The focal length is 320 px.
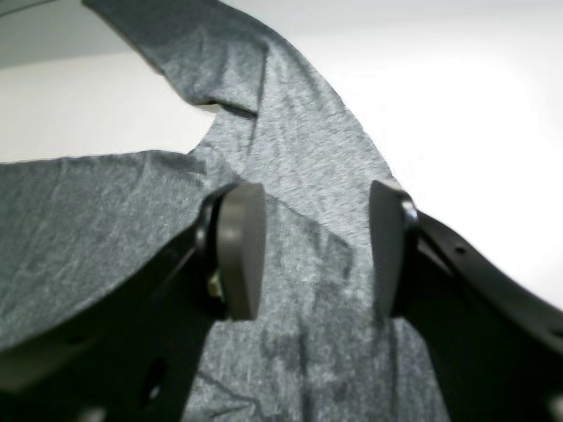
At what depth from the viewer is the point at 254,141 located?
0.356 metres

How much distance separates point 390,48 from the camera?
1.211ft

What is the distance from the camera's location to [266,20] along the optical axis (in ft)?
1.436

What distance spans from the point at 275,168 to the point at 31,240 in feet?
0.906

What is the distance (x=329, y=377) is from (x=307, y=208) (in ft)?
0.479

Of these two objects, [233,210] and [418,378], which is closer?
[233,210]

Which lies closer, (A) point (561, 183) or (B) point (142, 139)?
(A) point (561, 183)

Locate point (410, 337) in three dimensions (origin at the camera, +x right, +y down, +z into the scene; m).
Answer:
(0.103, 0.101, 0.247)

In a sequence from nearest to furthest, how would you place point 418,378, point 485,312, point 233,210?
point 485,312 → point 233,210 → point 418,378

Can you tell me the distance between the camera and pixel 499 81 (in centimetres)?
31.6

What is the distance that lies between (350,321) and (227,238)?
20.7 centimetres

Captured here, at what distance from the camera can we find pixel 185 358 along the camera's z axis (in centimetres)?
8.1

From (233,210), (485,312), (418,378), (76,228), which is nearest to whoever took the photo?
(485,312)

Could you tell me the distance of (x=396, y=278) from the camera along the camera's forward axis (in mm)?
88

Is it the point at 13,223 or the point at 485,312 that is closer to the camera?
the point at 485,312

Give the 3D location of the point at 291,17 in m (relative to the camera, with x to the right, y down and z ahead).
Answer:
(0.015, -0.259, 0.430)

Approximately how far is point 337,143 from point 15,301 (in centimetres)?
36.1

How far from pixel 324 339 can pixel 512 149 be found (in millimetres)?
248

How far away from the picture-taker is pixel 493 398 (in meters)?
0.057

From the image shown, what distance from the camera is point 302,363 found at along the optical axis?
0.847ft

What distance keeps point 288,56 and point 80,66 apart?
1.005ft

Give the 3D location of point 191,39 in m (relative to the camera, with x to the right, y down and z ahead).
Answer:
(-0.122, -0.237, 0.457)

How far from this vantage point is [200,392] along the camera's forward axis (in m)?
0.256
